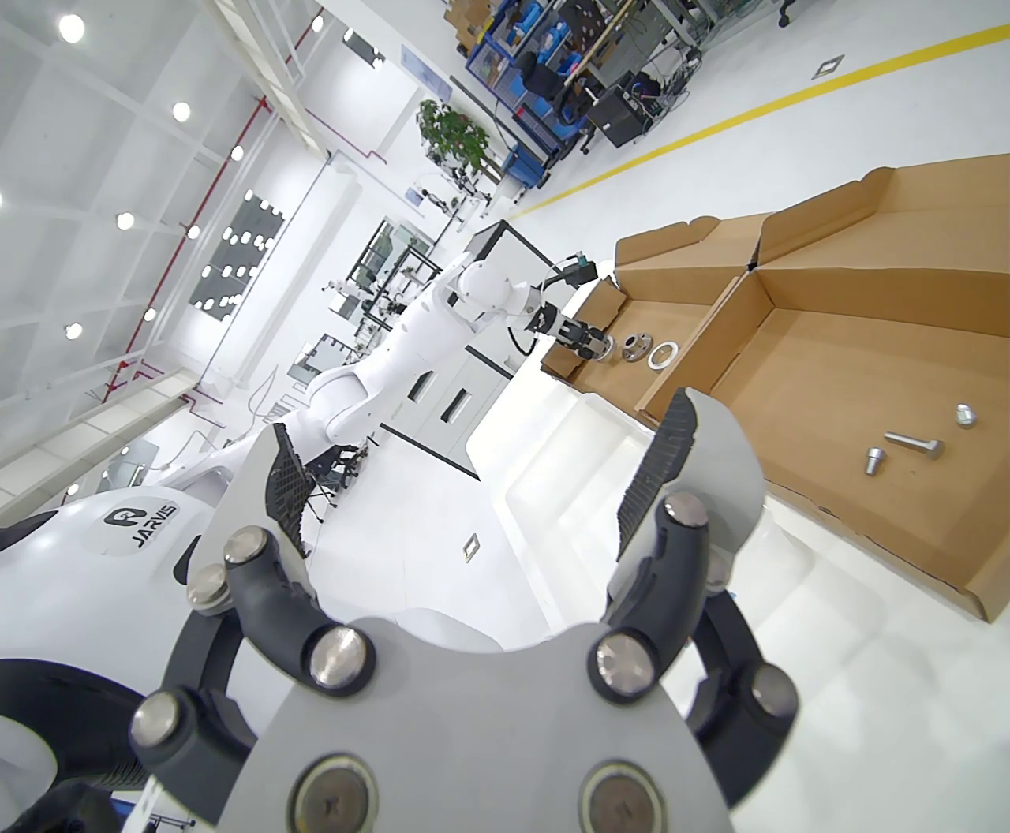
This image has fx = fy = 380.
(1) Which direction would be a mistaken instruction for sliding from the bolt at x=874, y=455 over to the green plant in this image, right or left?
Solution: right
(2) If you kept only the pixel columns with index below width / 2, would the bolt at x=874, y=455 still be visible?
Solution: no
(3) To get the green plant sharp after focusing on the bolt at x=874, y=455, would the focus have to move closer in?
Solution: no
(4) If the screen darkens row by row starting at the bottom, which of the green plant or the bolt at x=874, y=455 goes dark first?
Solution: the bolt
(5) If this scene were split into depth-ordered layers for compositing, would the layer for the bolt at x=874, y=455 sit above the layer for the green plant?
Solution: yes
